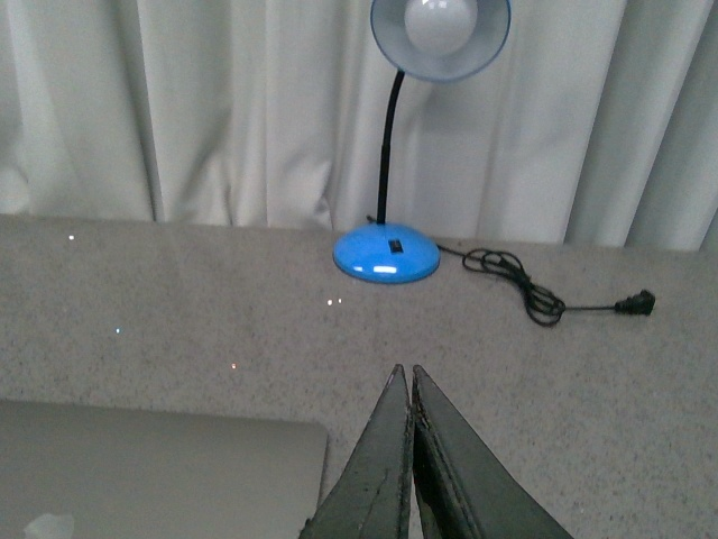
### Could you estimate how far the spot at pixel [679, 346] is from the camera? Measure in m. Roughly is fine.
Approximately 0.46 m

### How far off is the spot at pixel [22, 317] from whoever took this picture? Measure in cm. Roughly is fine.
Approximately 47 cm

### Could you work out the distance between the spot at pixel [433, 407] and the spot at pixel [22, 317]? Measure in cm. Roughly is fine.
Approximately 54 cm

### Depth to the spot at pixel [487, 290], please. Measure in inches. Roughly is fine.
Approximately 21 in

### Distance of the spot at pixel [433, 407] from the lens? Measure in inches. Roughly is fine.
Approximately 3 in

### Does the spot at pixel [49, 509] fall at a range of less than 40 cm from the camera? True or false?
True

